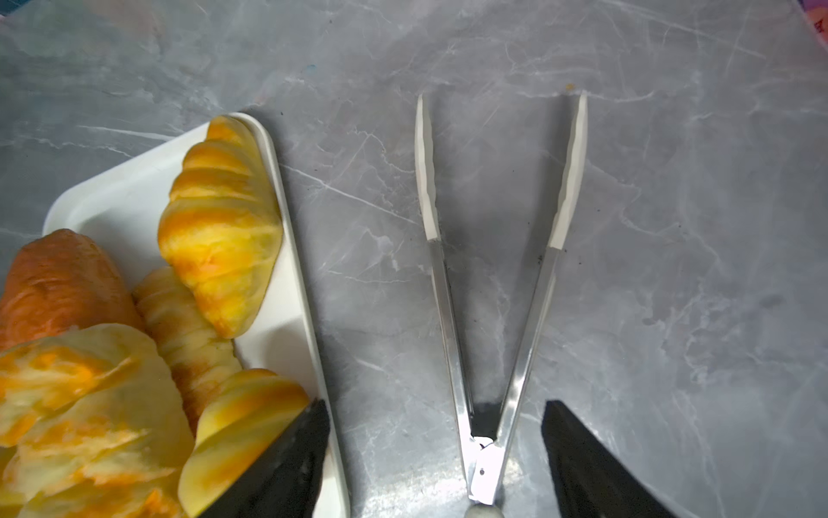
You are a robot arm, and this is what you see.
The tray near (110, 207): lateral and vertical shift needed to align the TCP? Left: 0.278 metres, up: 0.005 metres
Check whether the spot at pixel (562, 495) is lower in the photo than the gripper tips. Yes
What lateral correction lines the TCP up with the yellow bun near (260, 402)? Left: 0.092 metres
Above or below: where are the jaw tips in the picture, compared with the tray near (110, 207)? Below
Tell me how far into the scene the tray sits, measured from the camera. 0.252 metres
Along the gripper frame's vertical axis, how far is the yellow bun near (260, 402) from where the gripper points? Down: 0.052 metres
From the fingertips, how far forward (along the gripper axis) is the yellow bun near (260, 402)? 0.045 metres
